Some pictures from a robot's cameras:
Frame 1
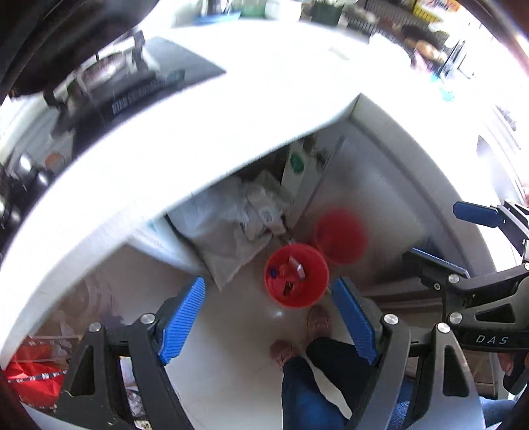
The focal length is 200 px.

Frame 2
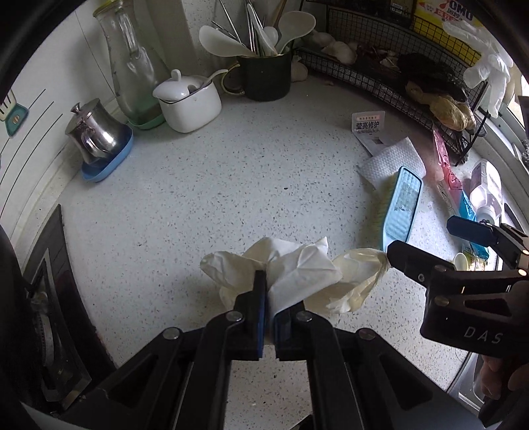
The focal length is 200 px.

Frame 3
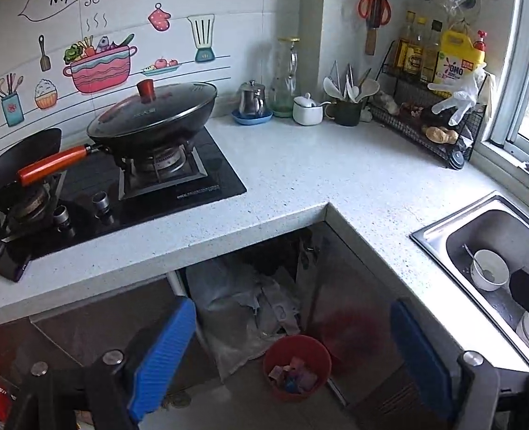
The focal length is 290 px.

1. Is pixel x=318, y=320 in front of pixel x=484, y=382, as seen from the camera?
No.
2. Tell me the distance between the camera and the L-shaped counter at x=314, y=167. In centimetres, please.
66.4
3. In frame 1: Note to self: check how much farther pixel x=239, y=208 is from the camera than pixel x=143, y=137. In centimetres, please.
38.4
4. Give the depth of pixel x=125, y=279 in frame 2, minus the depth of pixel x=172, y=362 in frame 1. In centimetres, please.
-50.0
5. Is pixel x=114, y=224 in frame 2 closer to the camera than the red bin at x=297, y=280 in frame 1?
Yes.
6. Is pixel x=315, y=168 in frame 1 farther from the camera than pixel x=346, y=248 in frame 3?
No.
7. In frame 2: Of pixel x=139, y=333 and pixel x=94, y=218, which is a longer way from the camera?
pixel x=94, y=218
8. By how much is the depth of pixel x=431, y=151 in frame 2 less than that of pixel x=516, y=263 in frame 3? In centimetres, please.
30.3
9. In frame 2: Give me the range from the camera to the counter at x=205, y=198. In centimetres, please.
21.8
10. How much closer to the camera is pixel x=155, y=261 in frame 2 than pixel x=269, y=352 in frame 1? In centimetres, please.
55.3
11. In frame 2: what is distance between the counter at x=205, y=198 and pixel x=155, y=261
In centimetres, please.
9.0
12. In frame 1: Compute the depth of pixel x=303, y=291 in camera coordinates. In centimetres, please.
75.8
